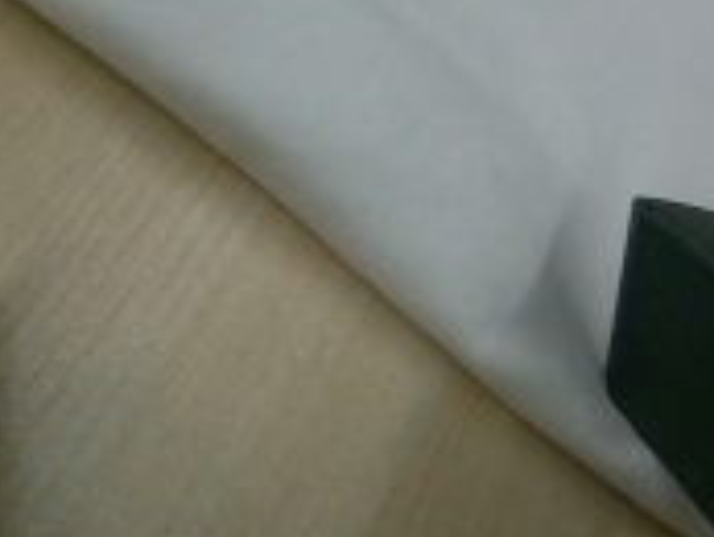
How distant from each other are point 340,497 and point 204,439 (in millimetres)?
16

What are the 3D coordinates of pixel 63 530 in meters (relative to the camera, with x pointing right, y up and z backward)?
(-0.030, -0.027, -0.091)

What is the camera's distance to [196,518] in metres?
0.094

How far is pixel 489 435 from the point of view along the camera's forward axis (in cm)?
10.1

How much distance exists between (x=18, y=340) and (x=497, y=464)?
5.5 centimetres

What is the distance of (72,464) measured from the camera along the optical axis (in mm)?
94

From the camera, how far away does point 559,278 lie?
0.099 m

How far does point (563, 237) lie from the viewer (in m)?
0.102

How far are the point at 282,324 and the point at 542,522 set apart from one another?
3.4 cm

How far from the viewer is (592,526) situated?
0.329ft

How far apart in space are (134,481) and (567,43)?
7.5 cm

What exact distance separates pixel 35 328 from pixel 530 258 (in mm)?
56

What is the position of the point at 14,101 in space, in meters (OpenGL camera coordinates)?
(-0.046, 0.022, -0.113)

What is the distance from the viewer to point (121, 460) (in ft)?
0.312

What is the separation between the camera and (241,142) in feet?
0.330

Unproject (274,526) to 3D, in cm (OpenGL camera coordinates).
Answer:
(-0.9, -2.6, -9.5)

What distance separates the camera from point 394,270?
9.7cm

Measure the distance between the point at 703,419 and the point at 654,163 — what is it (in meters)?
0.038
